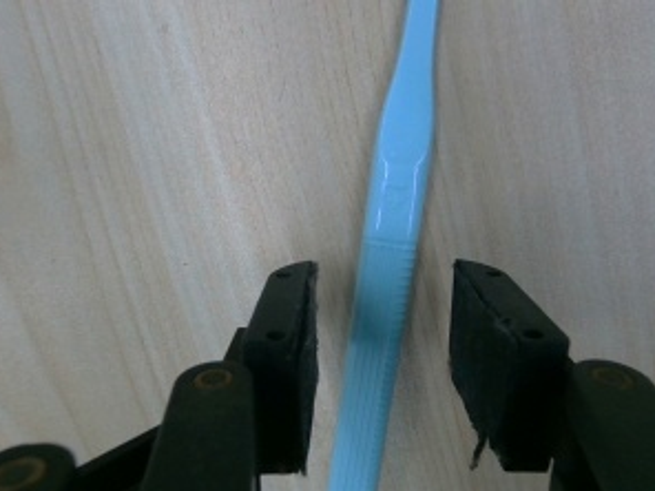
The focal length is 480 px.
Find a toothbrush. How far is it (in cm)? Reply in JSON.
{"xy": [403, 138], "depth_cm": 10.6}
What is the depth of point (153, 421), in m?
0.13
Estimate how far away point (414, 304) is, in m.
0.12
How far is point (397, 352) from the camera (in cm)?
11.6
